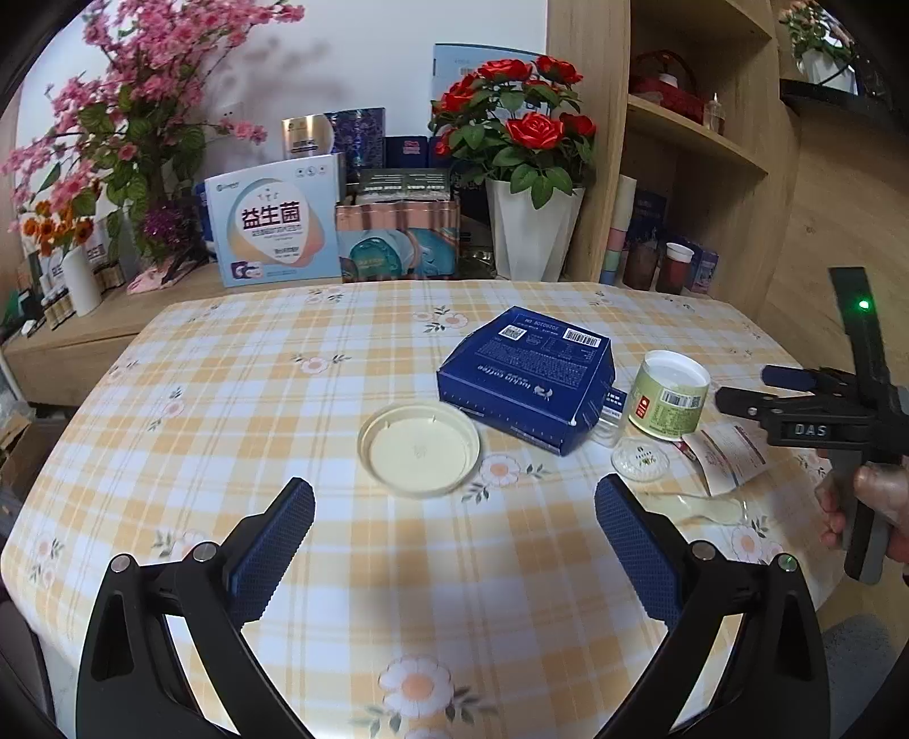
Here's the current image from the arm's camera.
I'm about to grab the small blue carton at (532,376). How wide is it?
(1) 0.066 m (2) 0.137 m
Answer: (2) 0.137 m
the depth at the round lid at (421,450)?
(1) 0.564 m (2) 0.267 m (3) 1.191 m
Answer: (2) 0.267 m
